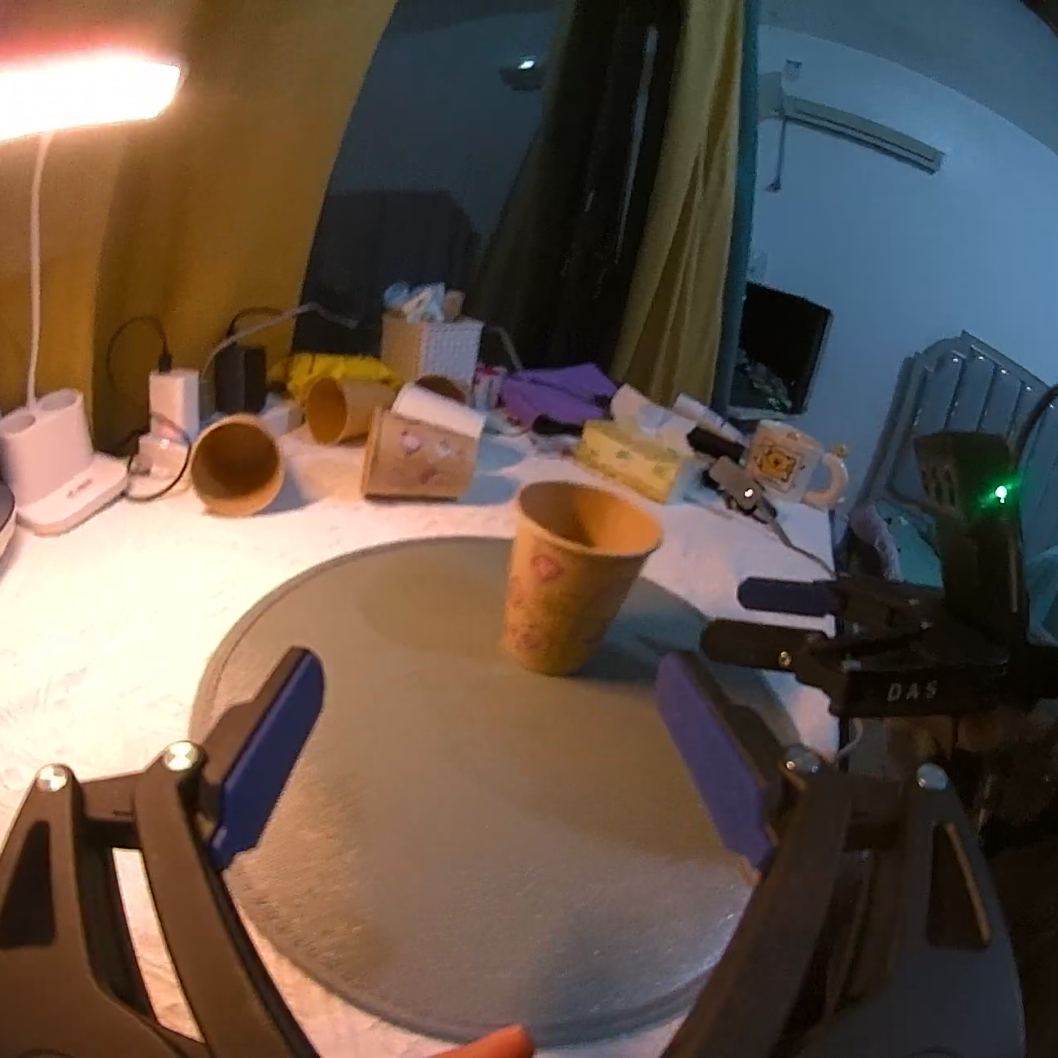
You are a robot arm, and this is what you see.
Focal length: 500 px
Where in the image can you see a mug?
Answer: 792,465
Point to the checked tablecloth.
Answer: Can't see any checked tablecloth
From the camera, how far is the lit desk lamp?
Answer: 284 mm
